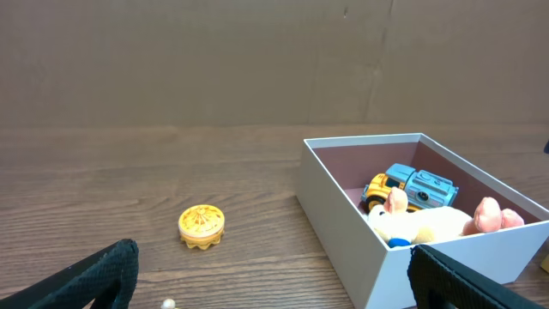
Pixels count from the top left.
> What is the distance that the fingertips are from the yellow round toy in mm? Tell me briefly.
240 millimeters from the fingertips.
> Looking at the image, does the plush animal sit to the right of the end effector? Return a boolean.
true
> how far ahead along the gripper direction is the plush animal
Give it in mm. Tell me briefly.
156 millimeters in the pointing direction.
